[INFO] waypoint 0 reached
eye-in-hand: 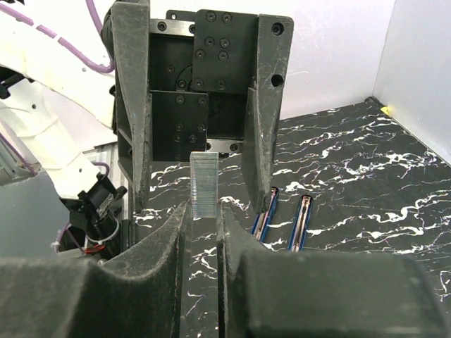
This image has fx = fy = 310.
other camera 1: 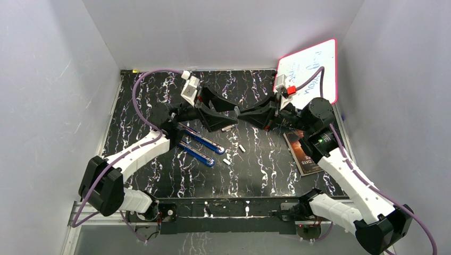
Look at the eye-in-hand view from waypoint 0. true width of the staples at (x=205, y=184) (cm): 1.3
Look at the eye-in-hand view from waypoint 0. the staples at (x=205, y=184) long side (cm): 3.2
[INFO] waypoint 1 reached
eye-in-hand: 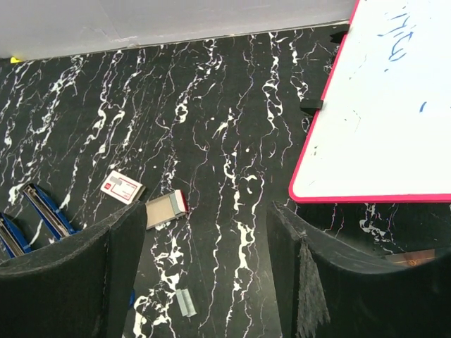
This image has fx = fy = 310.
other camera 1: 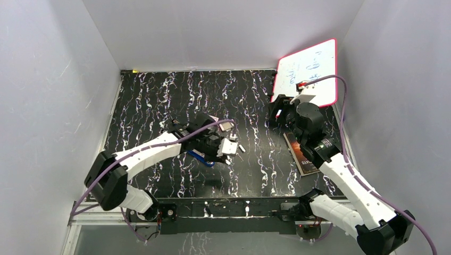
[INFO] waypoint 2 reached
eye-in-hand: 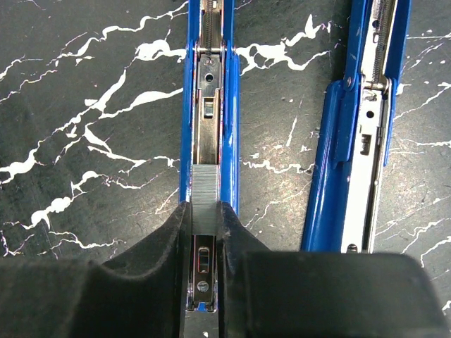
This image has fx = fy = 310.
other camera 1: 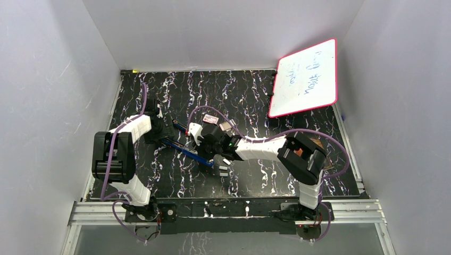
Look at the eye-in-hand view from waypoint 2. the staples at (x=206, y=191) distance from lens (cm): 14.6
